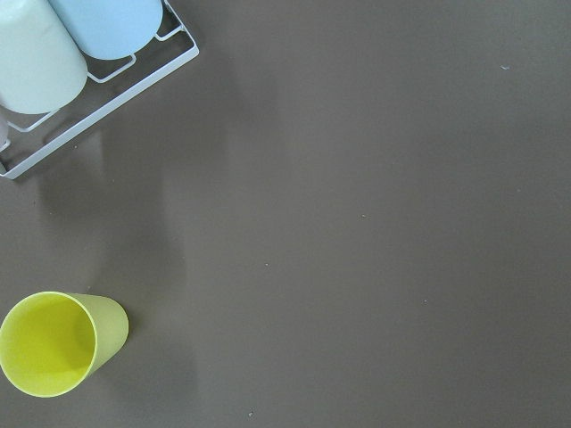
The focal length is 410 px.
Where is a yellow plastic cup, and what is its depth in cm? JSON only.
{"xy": [58, 336], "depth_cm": 36.0}
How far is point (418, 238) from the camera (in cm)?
38.5
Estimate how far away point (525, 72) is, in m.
0.399
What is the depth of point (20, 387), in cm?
30.0
